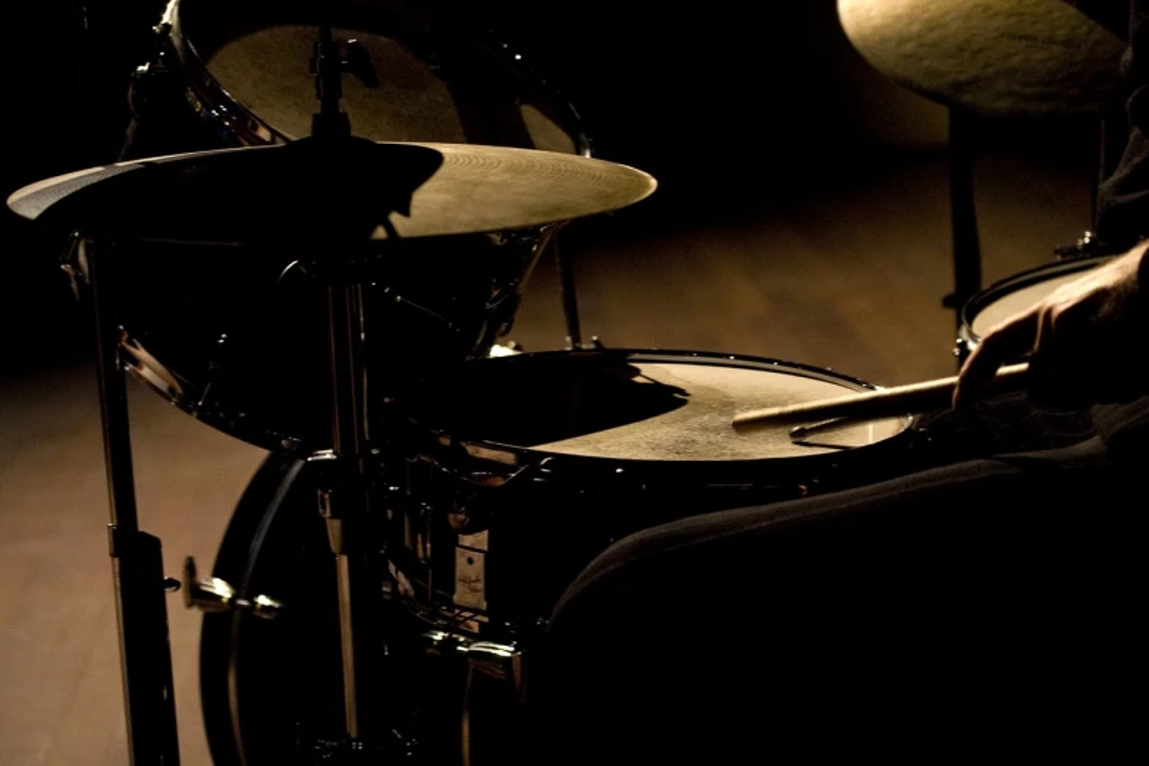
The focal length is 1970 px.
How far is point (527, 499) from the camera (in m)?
1.237
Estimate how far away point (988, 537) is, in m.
1.054
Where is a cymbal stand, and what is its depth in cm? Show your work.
Location: (351, 505)
Opposite edges: (342, 281), (360, 747)
Size in the image = √((360 − 342)² + (747 − 281)²) = 466 px
Physical size ≈ 29.8 cm
Distance from the camera = focal length × physical size ÷ size in the image = 1970 × 29.8 ÷ 466 = 126.0 cm
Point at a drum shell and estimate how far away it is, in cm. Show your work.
Location: (577, 505)
Opposite edges: (388, 549), (907, 421)
Size in the image = √((907 − 388)² + (549 − 421)²) = 535 px
Physical size ≈ 33.8 cm
Distance from the camera = focal length × physical size ÷ size in the image = 1970 × 33.8 ÷ 535 = 124.5 cm
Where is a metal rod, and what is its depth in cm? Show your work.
Location: (132, 548)
Opposite edges: (97, 248), (154, 763)
Size in the image = √((154 − 97)² + (763 − 248)²) = 518 px
Physical size ≈ 35.8 cm
Distance from the camera = focal length × physical size ÷ size in the image = 1970 × 35.8 ÷ 518 = 136.2 cm
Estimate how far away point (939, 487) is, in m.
1.065
